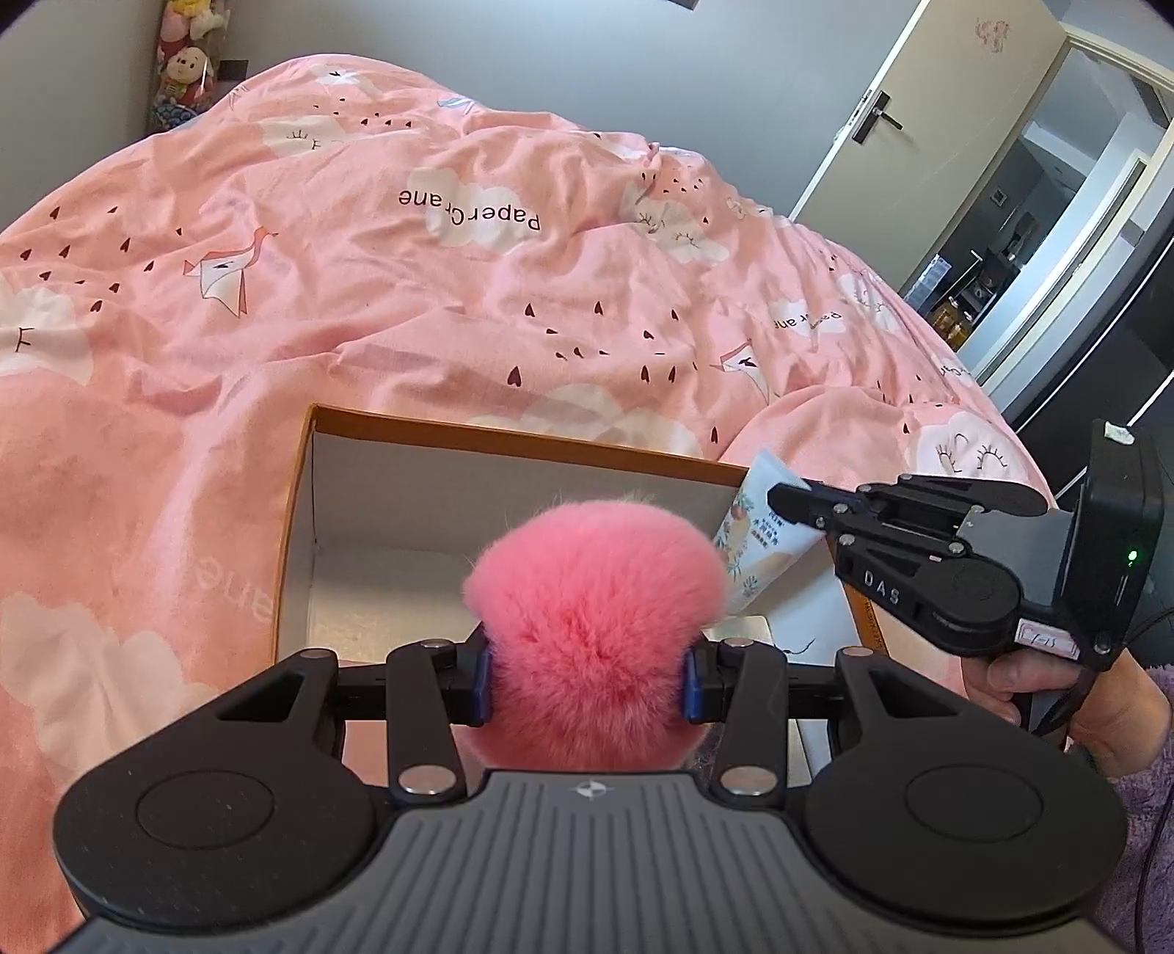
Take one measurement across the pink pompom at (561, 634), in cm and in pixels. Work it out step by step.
Real size ≈ 4.8 cm
Opposite edges: (487, 633), (699, 638)
Apparent size = √((699 - 487)² + (638 - 633)²) = 212 px
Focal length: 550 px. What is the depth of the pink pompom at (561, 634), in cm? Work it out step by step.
Depth = focal length · real size / apparent size = 550 · 4.8 / 212 = 12.5 cm
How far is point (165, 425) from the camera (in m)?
0.28
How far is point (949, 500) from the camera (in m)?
0.23
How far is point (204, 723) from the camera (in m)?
0.06
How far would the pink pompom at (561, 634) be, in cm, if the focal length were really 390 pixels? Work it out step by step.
Depth = focal length · real size / apparent size = 390 · 4.8 / 212 = 8.8 cm
